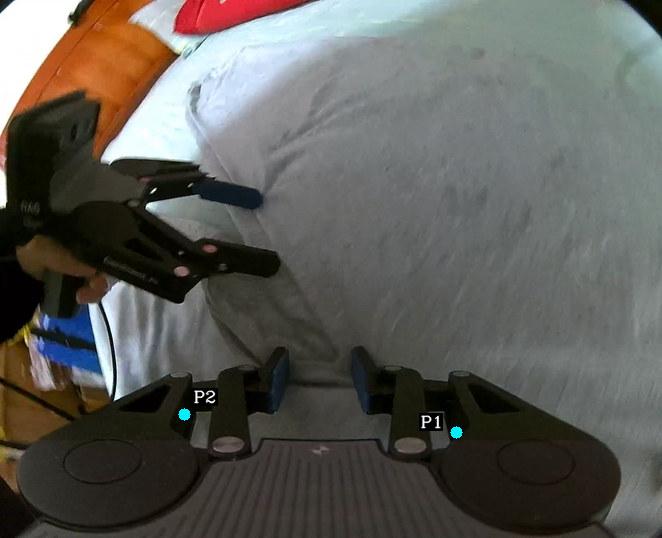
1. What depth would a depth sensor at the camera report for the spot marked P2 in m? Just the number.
0.077
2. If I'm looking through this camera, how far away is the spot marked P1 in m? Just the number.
0.074
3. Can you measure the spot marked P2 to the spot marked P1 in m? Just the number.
0.078
